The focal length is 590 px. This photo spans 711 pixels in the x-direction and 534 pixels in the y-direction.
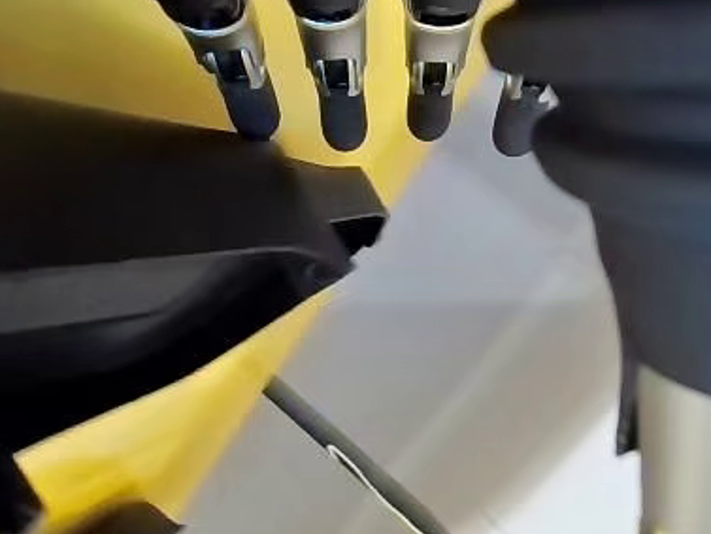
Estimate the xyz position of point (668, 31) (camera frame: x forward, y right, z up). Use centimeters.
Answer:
(4.5, 2.4, 1.8)

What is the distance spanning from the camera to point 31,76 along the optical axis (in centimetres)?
16.2

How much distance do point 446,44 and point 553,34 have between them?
10.2cm

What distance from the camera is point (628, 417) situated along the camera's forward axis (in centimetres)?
7.2

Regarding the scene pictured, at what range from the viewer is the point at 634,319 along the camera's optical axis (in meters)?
0.06

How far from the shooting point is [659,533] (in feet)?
0.23

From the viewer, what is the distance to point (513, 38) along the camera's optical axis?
5.7 centimetres

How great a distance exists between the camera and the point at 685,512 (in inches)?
2.62

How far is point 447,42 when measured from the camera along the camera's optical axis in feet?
0.48

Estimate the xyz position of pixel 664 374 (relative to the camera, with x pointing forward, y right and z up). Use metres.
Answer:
(0.062, 0.033, -0.011)

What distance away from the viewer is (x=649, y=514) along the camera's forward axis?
0.236ft

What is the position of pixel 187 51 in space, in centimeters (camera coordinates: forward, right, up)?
(19.7, -5.5, 7.1)

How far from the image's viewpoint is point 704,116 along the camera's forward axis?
47mm
